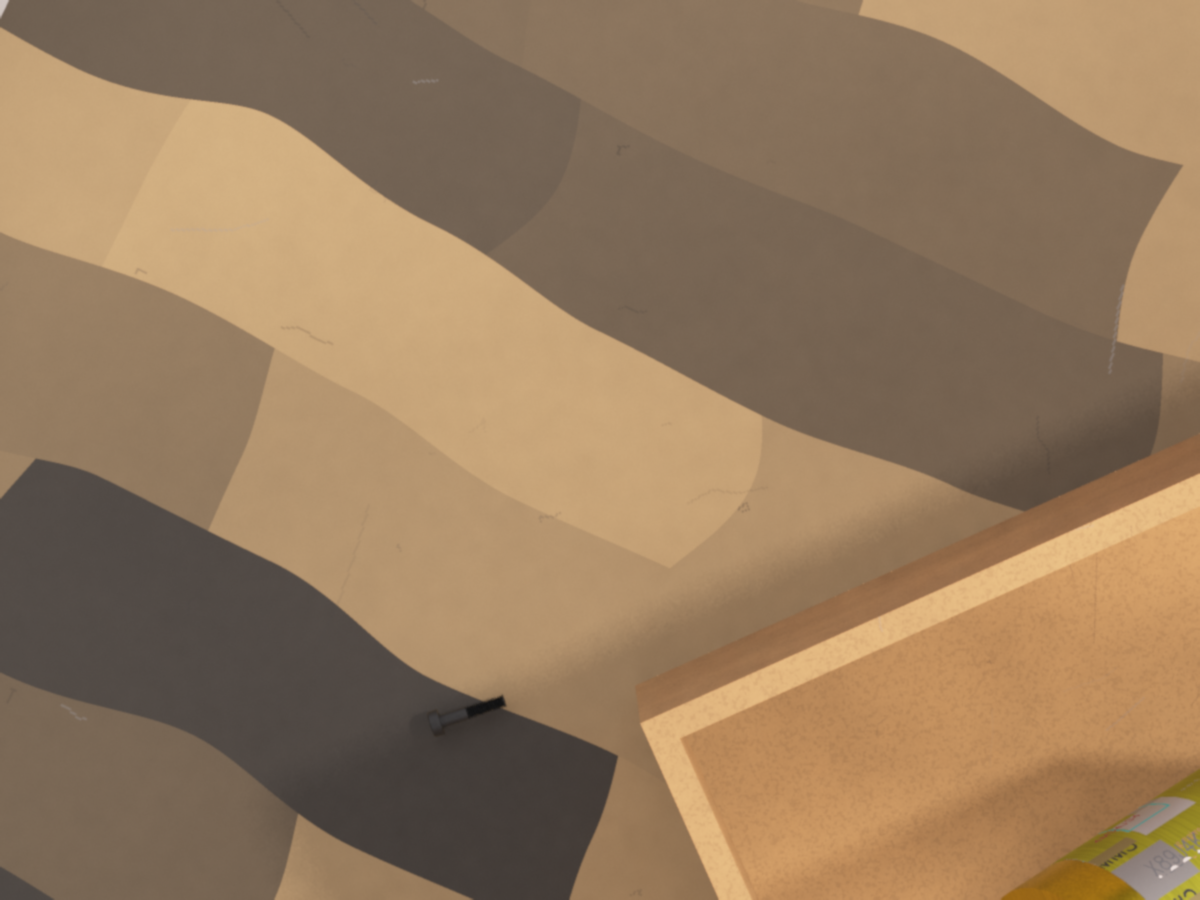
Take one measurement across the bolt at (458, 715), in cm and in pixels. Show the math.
Physical span ≈ 2.2 cm
Edge pixels: (430, 725), (504, 700)
Apparent span = √((504 − 430)² + (725 − 700)²) = 78 px
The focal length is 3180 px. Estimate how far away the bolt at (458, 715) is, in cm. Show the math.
Distance from the camera = focal length × physical span / apparent span = 3180 × 2.2 / 78 = 89.7 cm
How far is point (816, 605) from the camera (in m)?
0.91
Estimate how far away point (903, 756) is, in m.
0.91
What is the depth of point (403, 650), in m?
0.91
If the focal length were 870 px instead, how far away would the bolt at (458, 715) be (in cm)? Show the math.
Distance from the camera = focal length × physical span / apparent span = 870 × 2.2 / 78 = 24.5 cm
